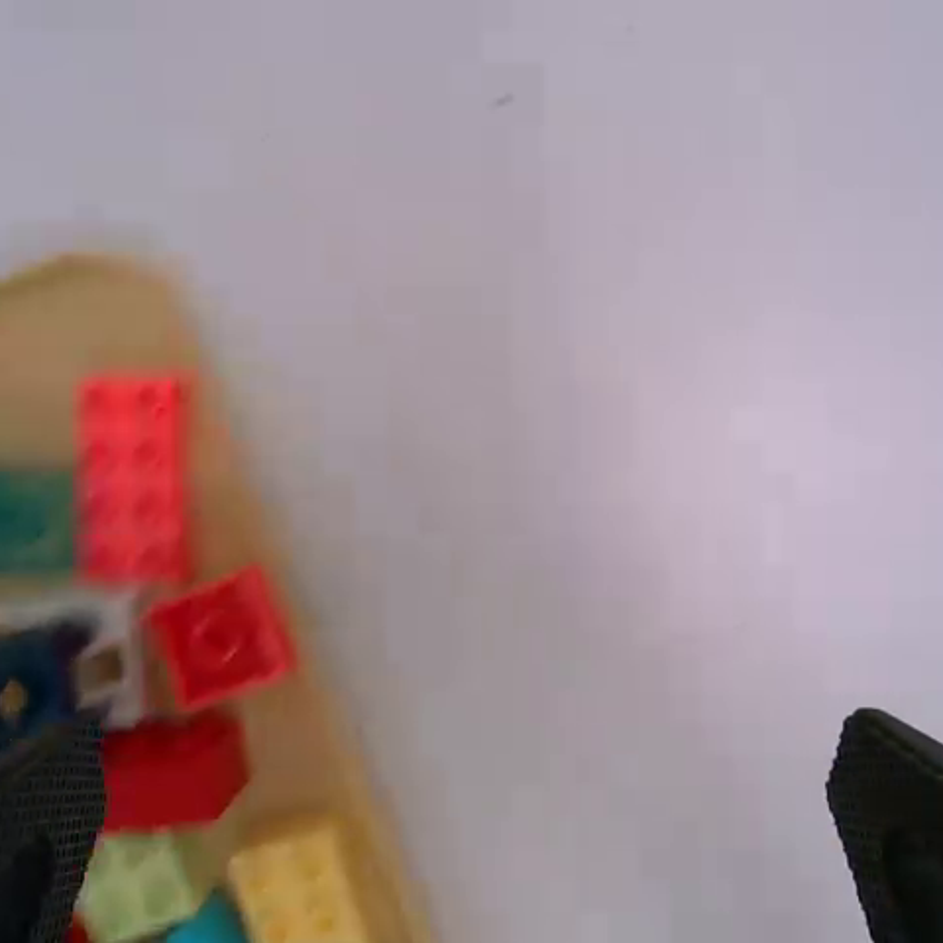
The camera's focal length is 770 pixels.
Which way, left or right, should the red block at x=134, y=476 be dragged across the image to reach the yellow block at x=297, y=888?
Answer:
right
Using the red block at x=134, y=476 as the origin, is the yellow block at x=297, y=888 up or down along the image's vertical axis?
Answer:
down
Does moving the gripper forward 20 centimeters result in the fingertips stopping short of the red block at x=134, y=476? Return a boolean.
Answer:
false
